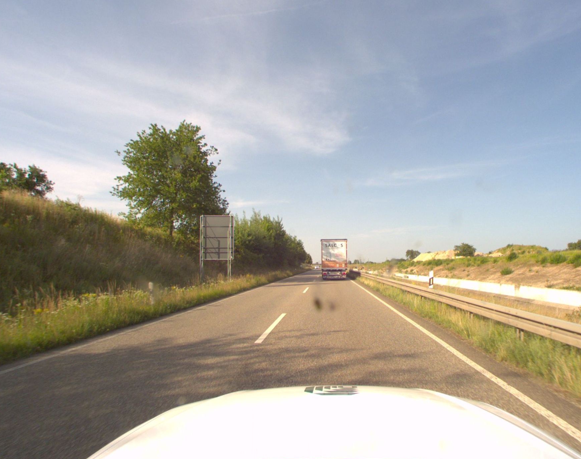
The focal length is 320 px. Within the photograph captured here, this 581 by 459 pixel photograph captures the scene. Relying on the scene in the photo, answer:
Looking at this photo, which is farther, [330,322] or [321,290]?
[321,290]

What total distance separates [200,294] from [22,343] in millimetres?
8356

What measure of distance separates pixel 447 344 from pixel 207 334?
16.8 feet

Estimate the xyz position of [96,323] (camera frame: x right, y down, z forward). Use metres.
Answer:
(-4.59, 2.24, 8.10)

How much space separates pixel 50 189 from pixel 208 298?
37.5 m

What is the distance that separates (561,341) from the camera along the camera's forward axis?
3.70 m

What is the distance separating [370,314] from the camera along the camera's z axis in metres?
9.45

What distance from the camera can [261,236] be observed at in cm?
5067

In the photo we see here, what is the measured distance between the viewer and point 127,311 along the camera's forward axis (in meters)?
9.68

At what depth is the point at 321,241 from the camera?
100 feet

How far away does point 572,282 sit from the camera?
4839 cm

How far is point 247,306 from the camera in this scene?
40.8 ft

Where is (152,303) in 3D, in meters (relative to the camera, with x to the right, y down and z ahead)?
(-4.55, 2.48, 11.18)

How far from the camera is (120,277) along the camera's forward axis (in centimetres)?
1557

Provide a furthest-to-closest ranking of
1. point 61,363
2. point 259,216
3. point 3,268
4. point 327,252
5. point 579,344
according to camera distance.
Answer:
point 259,216 > point 327,252 > point 3,268 > point 61,363 > point 579,344

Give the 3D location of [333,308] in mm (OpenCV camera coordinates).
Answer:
(1551, 2772, 11089)

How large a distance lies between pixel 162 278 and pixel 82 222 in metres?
4.78

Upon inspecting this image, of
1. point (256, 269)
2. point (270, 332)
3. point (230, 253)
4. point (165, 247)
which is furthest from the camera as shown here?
point (256, 269)

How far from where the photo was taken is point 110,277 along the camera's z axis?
15304mm

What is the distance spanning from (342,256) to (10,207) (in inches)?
904

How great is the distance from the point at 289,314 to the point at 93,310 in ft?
16.9

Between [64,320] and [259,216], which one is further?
[259,216]

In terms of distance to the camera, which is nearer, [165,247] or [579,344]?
[579,344]
